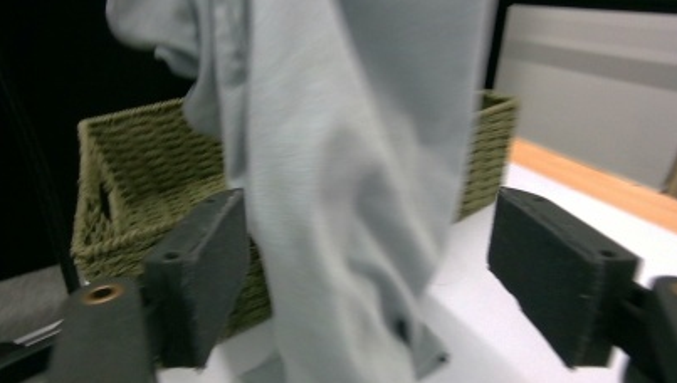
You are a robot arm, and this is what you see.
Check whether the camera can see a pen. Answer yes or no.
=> No.
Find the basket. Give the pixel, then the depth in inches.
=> [143, 178], 18 inches
